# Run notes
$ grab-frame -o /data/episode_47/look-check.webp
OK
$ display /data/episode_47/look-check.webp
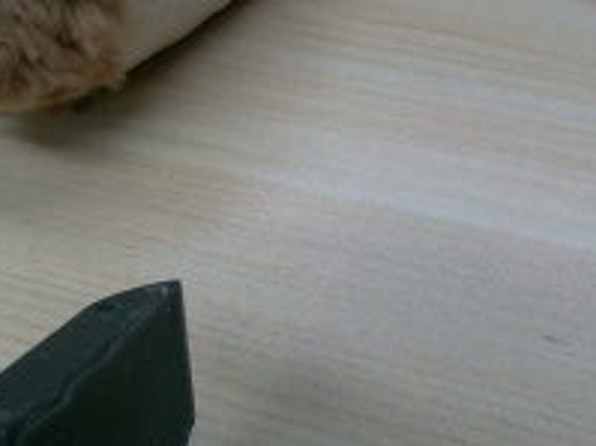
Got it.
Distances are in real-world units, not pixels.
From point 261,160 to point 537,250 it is 61 millimeters.
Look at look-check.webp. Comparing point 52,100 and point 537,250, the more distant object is point 52,100.
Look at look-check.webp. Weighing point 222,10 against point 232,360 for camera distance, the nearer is point 232,360.
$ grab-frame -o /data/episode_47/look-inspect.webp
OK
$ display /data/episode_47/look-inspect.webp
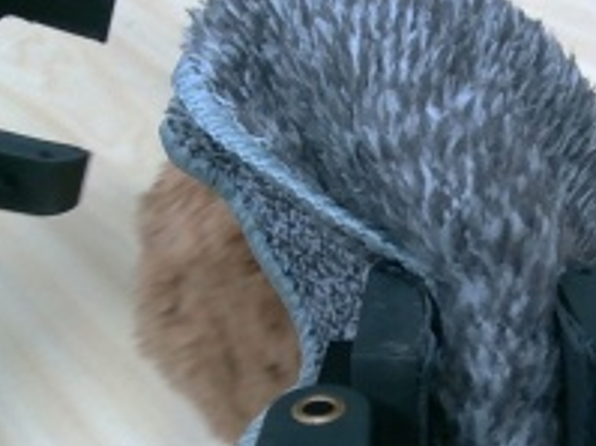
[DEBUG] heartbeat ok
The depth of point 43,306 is 342 millimeters.
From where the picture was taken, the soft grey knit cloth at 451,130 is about 106 millimeters away.
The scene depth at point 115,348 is 315 millimeters.
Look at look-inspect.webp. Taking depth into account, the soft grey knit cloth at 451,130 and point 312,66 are 29 millimeters apart.
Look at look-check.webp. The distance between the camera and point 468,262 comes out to 116 millimeters.
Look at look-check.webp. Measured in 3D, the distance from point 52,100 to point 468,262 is 87 millimeters.
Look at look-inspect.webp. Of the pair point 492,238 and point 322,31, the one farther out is point 322,31.
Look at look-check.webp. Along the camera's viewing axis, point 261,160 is 142 millimeters out.
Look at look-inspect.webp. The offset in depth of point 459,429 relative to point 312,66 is -37 millimeters.
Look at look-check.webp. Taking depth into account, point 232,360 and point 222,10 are 95 millimeters apart.
